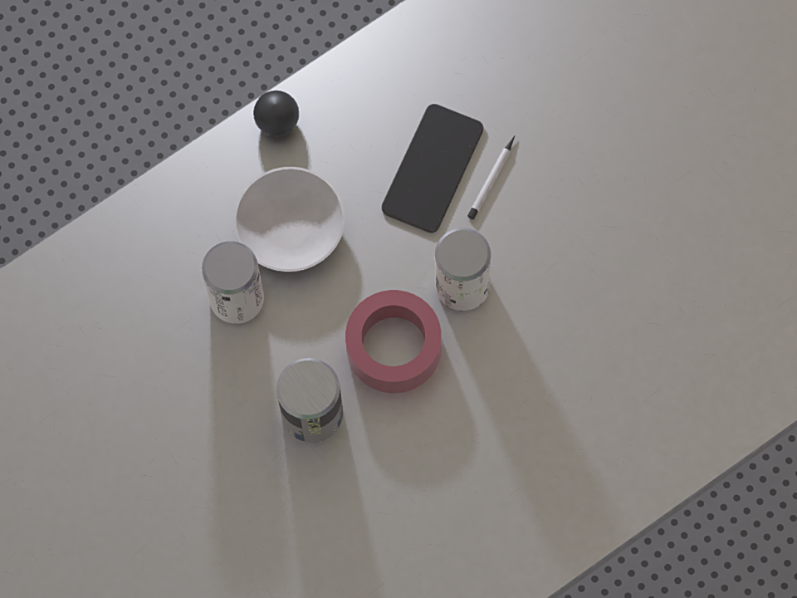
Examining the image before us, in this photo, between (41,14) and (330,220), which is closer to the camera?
(330,220)

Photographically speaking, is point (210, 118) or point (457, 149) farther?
point (210, 118)

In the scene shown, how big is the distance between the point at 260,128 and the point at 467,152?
25.6 centimetres

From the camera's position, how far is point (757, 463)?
441.2 cm

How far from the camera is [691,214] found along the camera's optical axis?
11.794 feet

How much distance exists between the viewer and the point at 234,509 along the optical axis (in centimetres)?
349.0

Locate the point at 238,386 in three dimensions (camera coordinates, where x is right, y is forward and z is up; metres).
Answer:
(-0.192, 3.538, -0.105)

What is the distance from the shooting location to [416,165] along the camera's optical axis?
11.853 feet

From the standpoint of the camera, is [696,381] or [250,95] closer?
[696,381]

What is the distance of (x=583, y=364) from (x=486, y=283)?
15.6cm

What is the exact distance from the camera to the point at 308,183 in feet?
11.790

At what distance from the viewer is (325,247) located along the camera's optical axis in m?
3.573

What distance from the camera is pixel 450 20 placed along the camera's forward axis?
12.077 ft

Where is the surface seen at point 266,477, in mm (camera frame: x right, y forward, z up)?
(-157, 3502, -212)

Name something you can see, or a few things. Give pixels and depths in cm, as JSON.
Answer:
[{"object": "can", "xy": [462, 269], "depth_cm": 345.0}]

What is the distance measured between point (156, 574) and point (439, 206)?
22.25 inches

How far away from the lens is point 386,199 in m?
3.600

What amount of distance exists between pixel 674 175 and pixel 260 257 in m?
0.518
